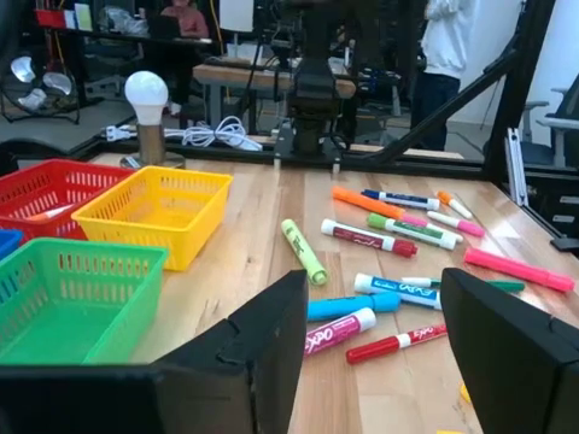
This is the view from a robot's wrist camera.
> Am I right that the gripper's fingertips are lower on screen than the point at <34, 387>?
No.
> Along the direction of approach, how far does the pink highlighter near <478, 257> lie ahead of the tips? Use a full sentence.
Only counting the approach direction, the pink highlighter near <478, 257> is forward of the fingertip plane by 328 mm.
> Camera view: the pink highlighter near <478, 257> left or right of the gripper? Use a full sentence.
Relative to the end effector, the pink highlighter near <478, 257> falls on the right.
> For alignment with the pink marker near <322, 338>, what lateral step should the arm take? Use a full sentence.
To line the gripper up with the pink marker near <322, 338>, it needs to move 27 mm to the left.
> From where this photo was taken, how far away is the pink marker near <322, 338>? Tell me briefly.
The pink marker near <322, 338> sits 314 mm from the camera.
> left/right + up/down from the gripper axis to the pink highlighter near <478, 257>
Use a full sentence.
It's 151 mm to the right and 145 mm down in the gripper's frame.
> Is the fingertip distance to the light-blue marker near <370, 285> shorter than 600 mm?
yes
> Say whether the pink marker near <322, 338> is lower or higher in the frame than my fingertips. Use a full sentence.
The pink marker near <322, 338> is lower in the frame.
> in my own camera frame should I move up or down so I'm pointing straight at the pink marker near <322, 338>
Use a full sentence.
In the camera picture, the vertical way to aim at the pink marker near <322, 338> is down.
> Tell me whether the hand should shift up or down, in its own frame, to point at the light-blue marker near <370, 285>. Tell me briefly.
It's down in the gripper's frame.
